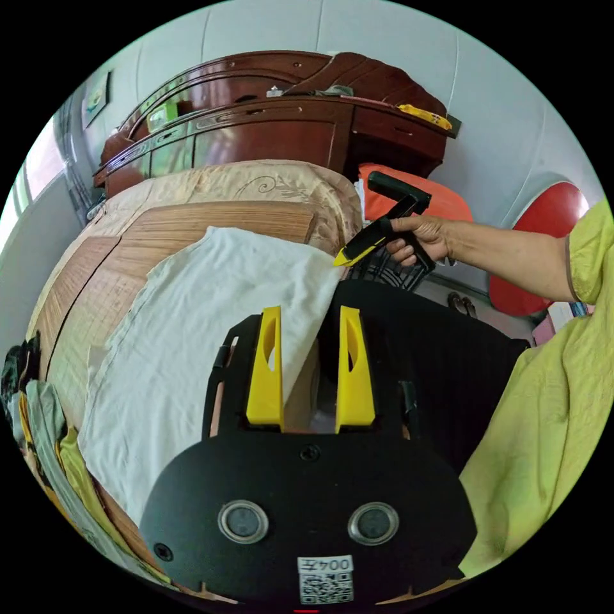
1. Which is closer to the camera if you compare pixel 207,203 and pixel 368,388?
pixel 368,388
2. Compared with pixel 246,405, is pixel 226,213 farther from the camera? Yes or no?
yes
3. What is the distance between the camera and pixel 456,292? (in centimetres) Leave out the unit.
125.2
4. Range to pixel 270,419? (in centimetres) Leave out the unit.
6.1
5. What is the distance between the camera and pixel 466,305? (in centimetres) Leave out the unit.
119.4
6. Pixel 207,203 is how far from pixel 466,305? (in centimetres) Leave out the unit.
192.9
